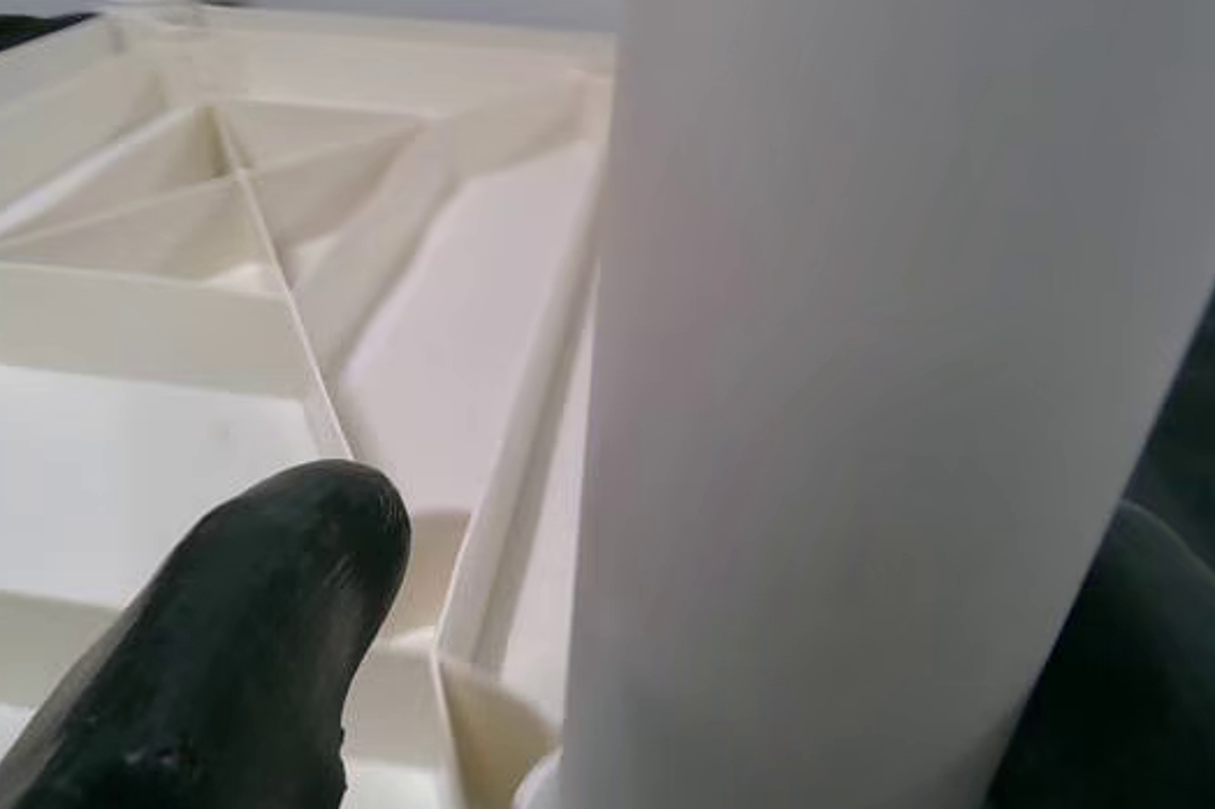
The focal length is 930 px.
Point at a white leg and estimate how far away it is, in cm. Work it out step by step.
Location: (798, 694)
Edges: (597, 362), (1144, 435)
Apparent span = sqrt((1144 - 597)**2 + (435 - 362)**2) = 552 px
Real span ~ 3.5 cm
Depth = focal length * real span / apparent span = 930 * 3.5 / 552 = 5.9 cm
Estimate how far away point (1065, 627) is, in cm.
6.9
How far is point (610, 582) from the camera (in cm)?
6.5
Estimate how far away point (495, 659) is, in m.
0.16
